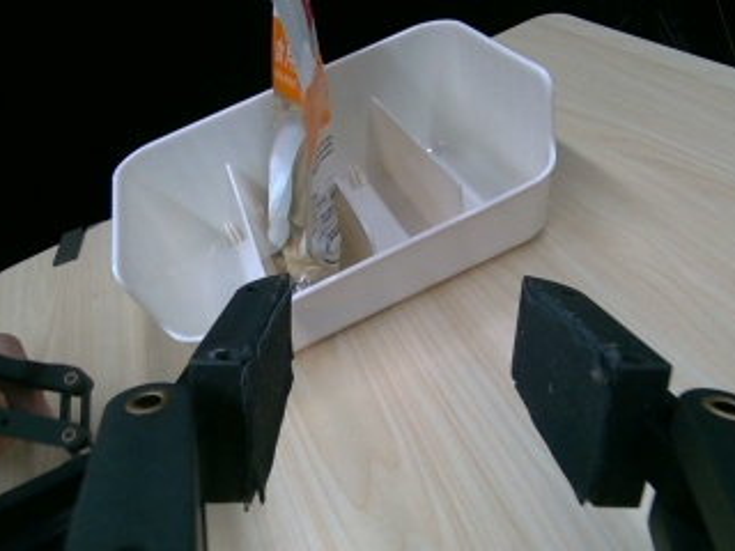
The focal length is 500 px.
depth at the surface at column 455, row 164: 15 in
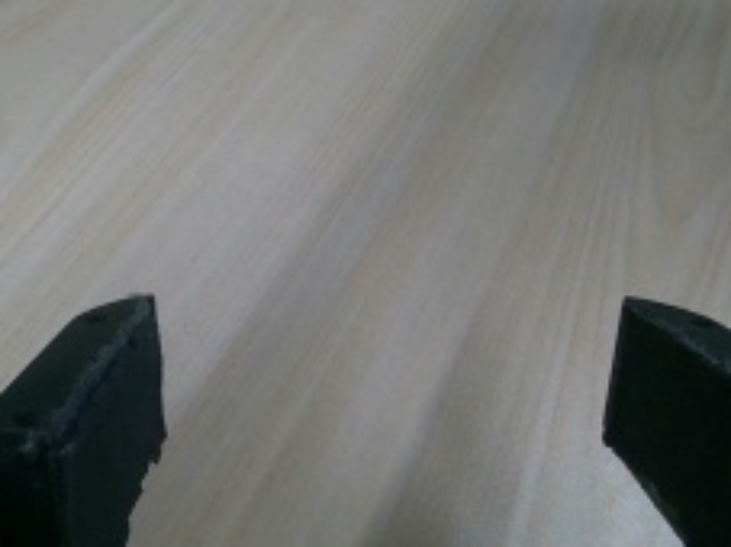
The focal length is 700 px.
depth at the surface at column 220, row 78: 8 in
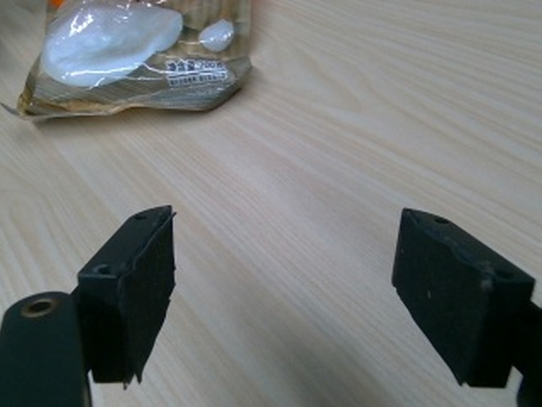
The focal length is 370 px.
depth at the surface at column 498, row 270: 3 in
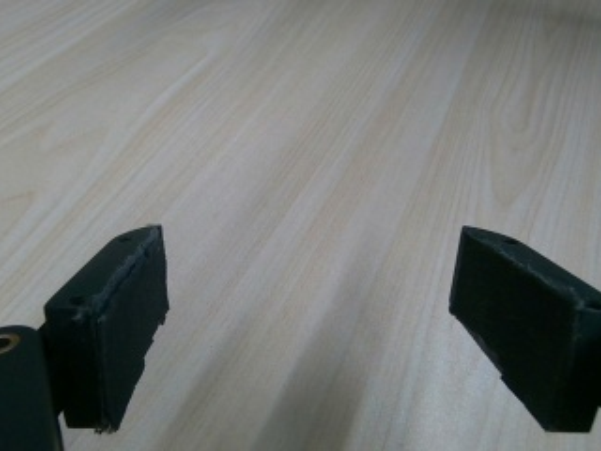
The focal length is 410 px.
depth at the surface at column 224, row 124: 7 in
